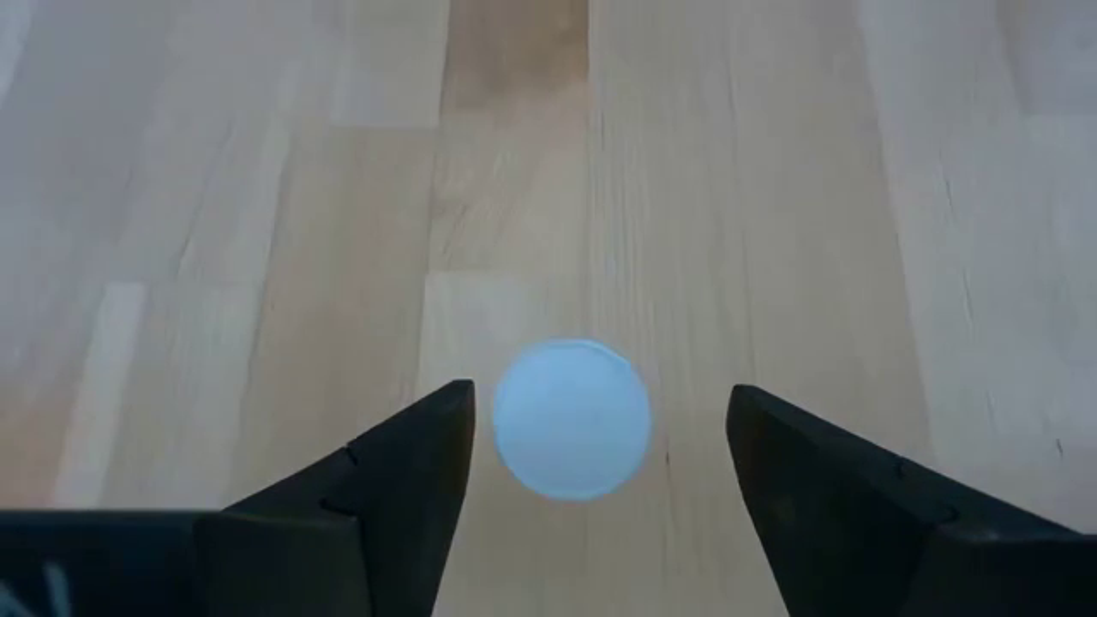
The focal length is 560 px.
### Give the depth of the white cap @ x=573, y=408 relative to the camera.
8.9 cm

